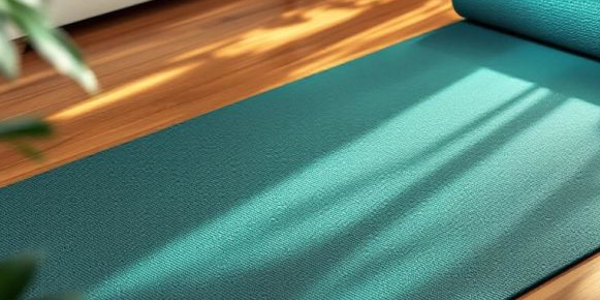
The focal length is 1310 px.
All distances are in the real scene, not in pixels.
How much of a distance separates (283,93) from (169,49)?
43 cm

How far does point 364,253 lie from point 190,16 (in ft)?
4.70

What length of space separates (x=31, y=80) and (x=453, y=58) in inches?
39.6

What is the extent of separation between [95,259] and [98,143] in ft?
1.72

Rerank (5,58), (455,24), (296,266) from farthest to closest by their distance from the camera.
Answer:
(455,24)
(296,266)
(5,58)

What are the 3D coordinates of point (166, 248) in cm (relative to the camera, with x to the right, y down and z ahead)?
(-23, 17, 231)

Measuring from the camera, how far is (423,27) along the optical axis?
11.3ft

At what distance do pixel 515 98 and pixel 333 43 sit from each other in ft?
1.89

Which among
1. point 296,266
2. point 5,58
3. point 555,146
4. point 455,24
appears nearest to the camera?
point 5,58

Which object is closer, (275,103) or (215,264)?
(215,264)

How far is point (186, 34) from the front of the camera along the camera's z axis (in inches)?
134

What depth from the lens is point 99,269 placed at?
2.24 meters

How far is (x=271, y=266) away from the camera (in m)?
2.25

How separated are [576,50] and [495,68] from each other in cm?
22

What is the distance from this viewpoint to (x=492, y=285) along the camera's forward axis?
2.18m

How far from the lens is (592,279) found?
2203 millimetres

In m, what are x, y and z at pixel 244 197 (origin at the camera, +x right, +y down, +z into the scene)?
(-0.11, 0.09, 2.50)

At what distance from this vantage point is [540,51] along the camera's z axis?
127 inches

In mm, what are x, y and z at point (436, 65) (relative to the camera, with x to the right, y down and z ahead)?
(328, -202, 3149)

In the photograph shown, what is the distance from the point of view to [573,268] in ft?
7.37

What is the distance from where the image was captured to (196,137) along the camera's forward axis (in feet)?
9.10

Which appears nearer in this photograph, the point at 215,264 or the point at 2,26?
the point at 2,26

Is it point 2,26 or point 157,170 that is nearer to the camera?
point 2,26
